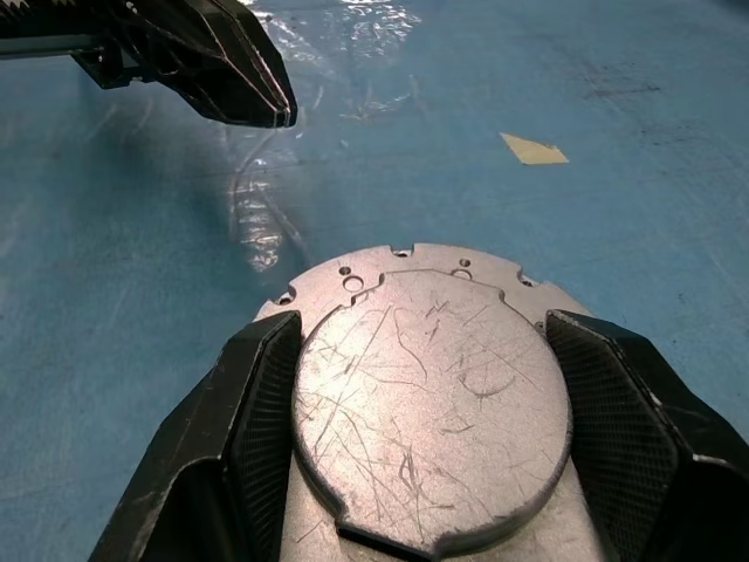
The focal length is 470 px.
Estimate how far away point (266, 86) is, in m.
0.118
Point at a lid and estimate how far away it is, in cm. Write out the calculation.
Position in the image: (433, 409)
Edge pixels: (349, 305), (511, 530)
Apparent span = √((511 - 349)² + (530 - 305)²) = 277 px
Physical span ≈ 5.1 cm
Depth = focal length · physical span / apparent span = 470 · 5.1 / 277 = 8.7 cm
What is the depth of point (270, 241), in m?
0.184
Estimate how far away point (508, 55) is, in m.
0.309
